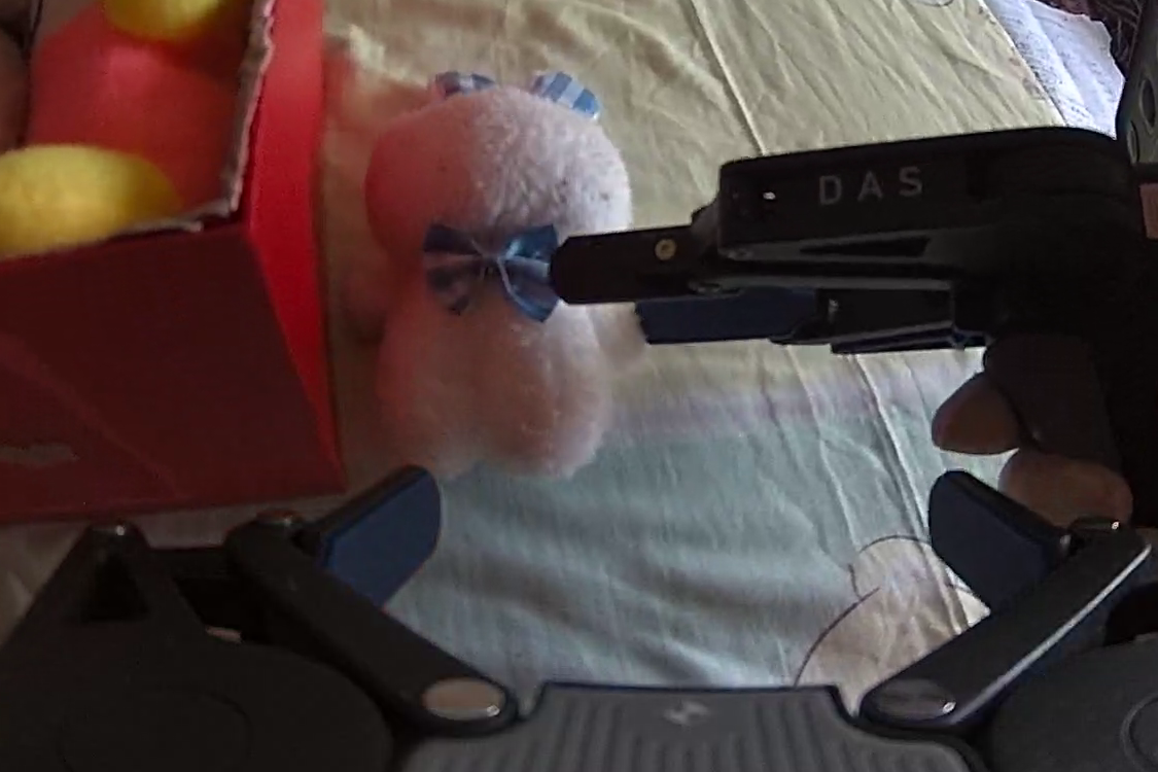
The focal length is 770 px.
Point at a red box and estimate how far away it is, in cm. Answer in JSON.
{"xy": [150, 369], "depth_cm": 12.1}
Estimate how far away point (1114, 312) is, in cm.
15.7
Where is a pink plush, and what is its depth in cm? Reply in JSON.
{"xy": [493, 383], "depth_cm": 19.7}
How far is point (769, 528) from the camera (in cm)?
23.3
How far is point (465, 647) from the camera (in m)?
0.189
